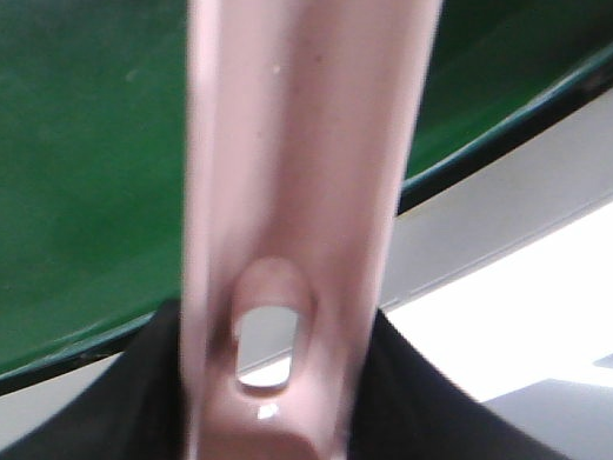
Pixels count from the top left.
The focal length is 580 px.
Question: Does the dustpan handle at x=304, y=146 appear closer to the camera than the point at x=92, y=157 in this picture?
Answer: yep

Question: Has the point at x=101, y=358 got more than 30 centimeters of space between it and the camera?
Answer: nope

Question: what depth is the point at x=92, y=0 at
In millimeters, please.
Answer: 139 millimeters

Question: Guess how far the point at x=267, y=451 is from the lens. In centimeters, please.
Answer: 10.8 centimeters

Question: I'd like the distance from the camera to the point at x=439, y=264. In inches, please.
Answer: 6.4 inches

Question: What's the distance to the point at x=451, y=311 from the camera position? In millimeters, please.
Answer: 163 millimeters

